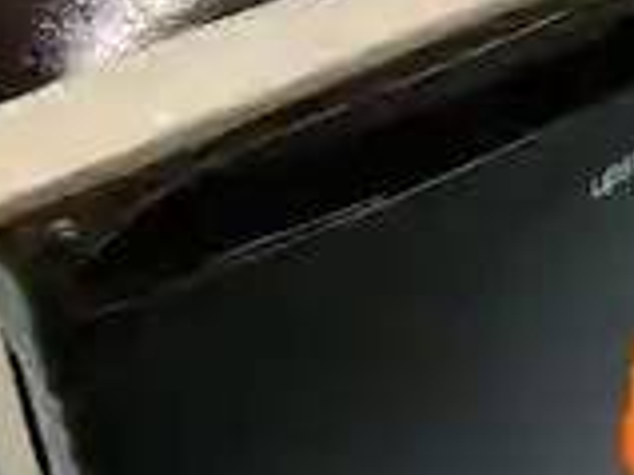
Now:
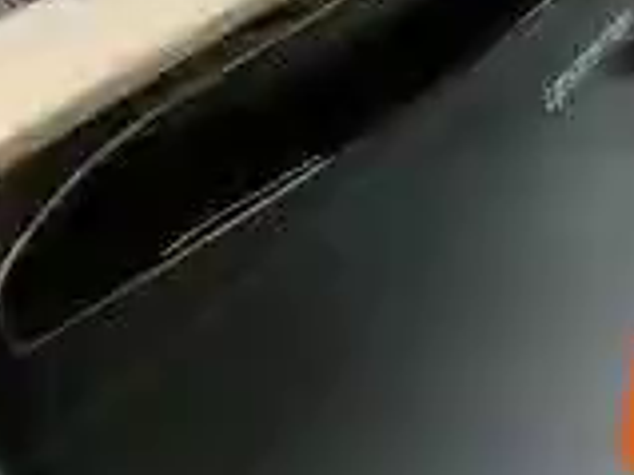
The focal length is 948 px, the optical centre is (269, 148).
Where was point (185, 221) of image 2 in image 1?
[238, 240]
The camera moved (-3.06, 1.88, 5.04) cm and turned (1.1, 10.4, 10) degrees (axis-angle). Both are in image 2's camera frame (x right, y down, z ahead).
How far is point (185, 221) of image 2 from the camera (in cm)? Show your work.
Same point in image 1: (238, 240)
Lens distortion: small
Corrected for the turn = (238, 240) rotated by (-1.1, -10.4, -10) degrees = (82, 280)
Shift in x = 82 − 185 = -103 px
Pixels from centre = 82 − 269 = -187 px
Depth = (focal length × move right − pixels from centre × move ahead) / shift = (948 × (-3.06) − (-187) × 5.04) / (-103) = (-2900.88 − (-942.48)) / (-103) = -1958.4 / (-103) = 19.0 cm
